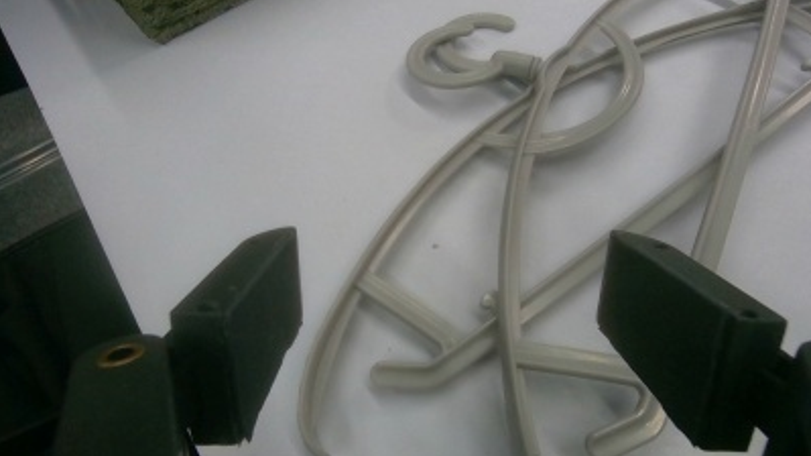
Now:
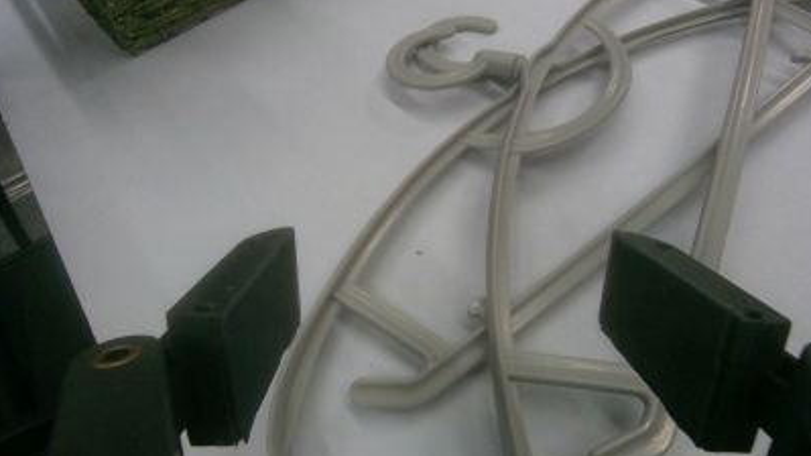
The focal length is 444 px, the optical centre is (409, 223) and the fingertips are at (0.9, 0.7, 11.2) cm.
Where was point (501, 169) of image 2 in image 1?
[516, 169]
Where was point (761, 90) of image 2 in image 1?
[769, 97]
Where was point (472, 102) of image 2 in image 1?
[489, 101]
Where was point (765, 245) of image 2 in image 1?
[762, 248]
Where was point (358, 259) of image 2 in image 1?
[379, 251]
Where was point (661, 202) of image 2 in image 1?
[667, 205]
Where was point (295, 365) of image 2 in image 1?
[322, 347]
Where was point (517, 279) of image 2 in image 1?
[527, 274]
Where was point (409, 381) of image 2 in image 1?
[424, 366]
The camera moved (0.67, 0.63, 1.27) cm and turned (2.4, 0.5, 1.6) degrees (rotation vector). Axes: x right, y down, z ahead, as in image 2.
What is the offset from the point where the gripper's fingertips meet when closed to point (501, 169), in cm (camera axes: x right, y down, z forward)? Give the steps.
Match in image 1: (516, 169)
Lens distortion: small
With the camera's turn undone = (516, 169) rotated by (-2.4, -0.5, -1.6) degrees = (510, 185)
Disparity in y = 185 - 169 = 16 px
Pixels from centre = 185 - 223 = -38 px
Depth = (focal length · move down - pixels from centre · move ahead) / disparity = (444 · 0.63 - (-38) · 1.27) / 16 = (279.72 - (-48.26)) / 16 = 327.98 / 16 = 20.5 cm
Right of the camera = (x - centre x) · depth / focal length = (501 - 409) · 20.5 / 444 = 4.2 cm
Down from the camera = (y - centre y) · depth / focal length = (169 - 223) · 20.5 / 444 = -2.5 cm
Offset = (right, down, depth) - fingertips = (4.2, -2.5, 20.5) - (0.9, 0.7, 11.2) = (3.3, -3.2, 9.3) cm
Between the fingers? no
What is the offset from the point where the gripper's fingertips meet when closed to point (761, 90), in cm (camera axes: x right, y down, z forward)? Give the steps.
Match in image 1: (769, 97)
Lens distortion: small
With the camera's turn undone = (769, 97) rotated by (-2.4, -0.5, -1.6) degrees = (755, 108)
Disparity in y = 108 - 90 = 18 px
Pixels from centre = 108 - 223 = -115 px
Depth = (focal length · move down - pixels from centre · move ahead) / disparity = (444 · 0.63 - (-115) · 1.27) / 18 = (279.72 - (-146.05)) / 18 = 425.77 / 18 = 23.7 cm
Right of the camera ≈ 19.0 cm
Down from the camera ≈ -7.2 cm
Offset = (right, down, depth) - fingertips = (19.0, -7.2, 23.7) - (0.9, 0.7, 11.2) = (18.1, -7.9, 12.5) cm
Between the fingers? no
